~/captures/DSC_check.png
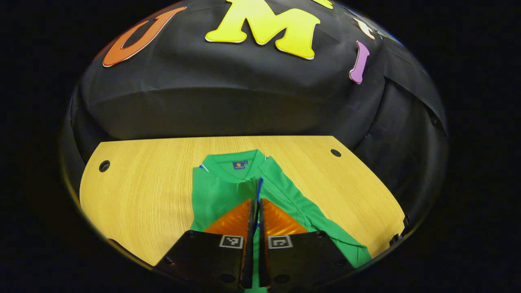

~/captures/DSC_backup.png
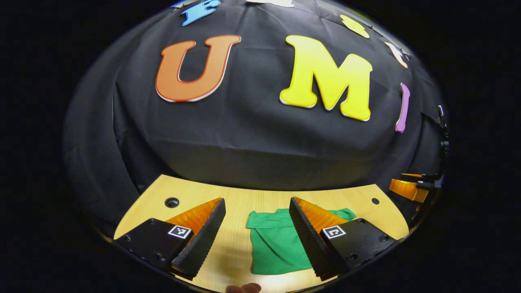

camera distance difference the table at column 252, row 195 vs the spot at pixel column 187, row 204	88 mm
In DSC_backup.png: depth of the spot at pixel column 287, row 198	415 mm
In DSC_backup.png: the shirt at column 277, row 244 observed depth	245 mm
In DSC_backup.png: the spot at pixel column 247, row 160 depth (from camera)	392 mm
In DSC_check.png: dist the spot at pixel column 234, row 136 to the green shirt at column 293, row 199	283 mm
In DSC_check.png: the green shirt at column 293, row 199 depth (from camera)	242 mm
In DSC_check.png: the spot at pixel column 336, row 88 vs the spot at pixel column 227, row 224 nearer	the spot at pixel column 227, row 224
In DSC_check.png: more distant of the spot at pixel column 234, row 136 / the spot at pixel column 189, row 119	the spot at pixel column 234, row 136
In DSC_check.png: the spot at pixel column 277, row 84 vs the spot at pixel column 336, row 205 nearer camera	the spot at pixel column 336, row 205
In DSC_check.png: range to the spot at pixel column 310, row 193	256 mm
